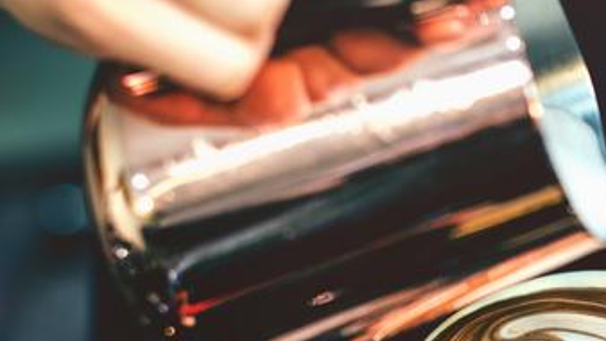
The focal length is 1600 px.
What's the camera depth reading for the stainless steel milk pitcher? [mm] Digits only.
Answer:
363
